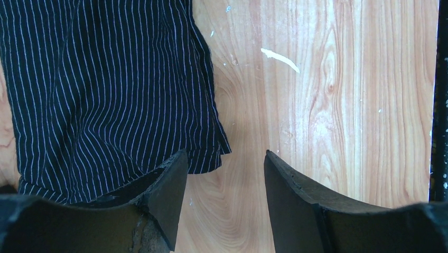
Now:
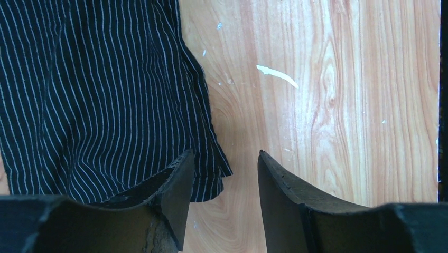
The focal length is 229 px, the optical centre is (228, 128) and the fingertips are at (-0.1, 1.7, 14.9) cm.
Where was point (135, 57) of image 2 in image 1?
[146, 33]
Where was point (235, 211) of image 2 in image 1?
[231, 191]
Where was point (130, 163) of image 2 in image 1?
[133, 134]
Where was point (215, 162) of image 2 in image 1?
[215, 137]
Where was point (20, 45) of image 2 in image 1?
[40, 15]
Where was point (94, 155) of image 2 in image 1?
[100, 125]
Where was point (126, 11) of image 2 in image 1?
out of view
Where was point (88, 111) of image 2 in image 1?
[98, 82]
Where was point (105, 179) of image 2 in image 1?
[108, 149]
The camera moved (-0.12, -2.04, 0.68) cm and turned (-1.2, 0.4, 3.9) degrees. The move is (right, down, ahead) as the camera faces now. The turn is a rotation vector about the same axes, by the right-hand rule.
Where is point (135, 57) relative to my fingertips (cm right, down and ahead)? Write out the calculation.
In image 1: (146, 33)
Lens distortion: small
Corrected for the turn = (146, 33) rotated by (1.2, -0.4, -3.9) degrees = (137, 33)
Disparity in y = 33 - 57 = -24 px
Pixels from centre = 33 - 128 = -95 px
Depth = (focal length × move down - pixels from centre × move ahead) / disparity = (229 × (-2.04) - (-95) × 0.68) / (-24) = (-467.16 - (-64.6)) / (-24) = -402.56 / (-24) = 16.8 cm
Right of the camera = (x - centre x) × depth / focal length = (135 - 228) × 16.8 / 229 = -6.8 cm
Down from the camera = (y - centre y) × depth / focal length = (57 - 128) × 16.8 / 229 = -5.2 cm
From the fingertips = (right, down, depth) - fingertips = (-6.8, -5.2, 16.8) - (-0.1, 1.7, 14.9) = (-6.7, -6.9, 1.9) cm
Between the fingers? no
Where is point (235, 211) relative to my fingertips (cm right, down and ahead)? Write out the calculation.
In image 1: (231, 191)
Lens distortion: small
Corrected for the turn = (231, 191) rotated by (1.2, -0.4, -3.9) degrees = (233, 186)
Disparity in y = 186 - 211 = -25 px
Pixels from centre = 186 - 128 = 58 px
Depth = (focal length × move down - pixels from centre × move ahead) / disparity = (229 × (-2.04) - 58 × 0.68) / (-25) = (-467.16 - 39.44) / (-25) = -506.6 / (-25) = 20.3 cm
Right of the camera = (x - centre x) × depth / focal length = (235 - 228) × 20.3 / 229 = 0.6 cm
Down from the camera = (y - centre y) × depth / focal length = (211 - 128) × 20.3 / 229 = 7.4 cm
From the fingertips = (right, down, depth) - fingertips = (0.6, 7.4, 20.3) - (-0.1, 1.7, 14.9) = (0.7, 5.7, 5.4) cm
Between the fingers? no
